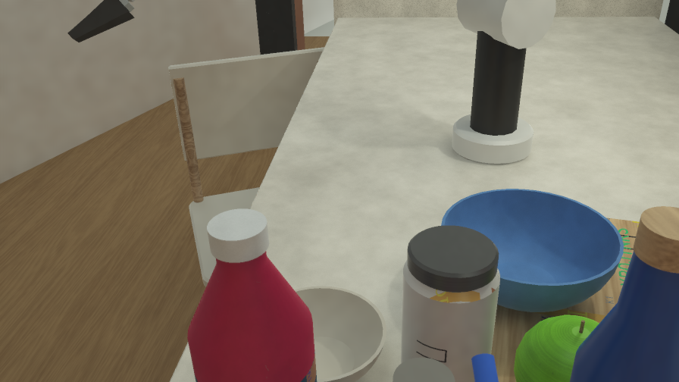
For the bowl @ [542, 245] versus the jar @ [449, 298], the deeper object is the bowl.
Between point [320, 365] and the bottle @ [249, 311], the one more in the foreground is the bottle @ [249, 311].
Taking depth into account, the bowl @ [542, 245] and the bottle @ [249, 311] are 42.0 centimetres apart.
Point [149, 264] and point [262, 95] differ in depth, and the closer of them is point [262, 95].
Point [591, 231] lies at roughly 60.9 centimetres from the camera.
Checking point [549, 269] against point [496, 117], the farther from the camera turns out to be point [496, 117].
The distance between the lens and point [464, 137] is 84.0 centimetres.
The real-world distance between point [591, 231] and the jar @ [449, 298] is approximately 28.6 centimetres.
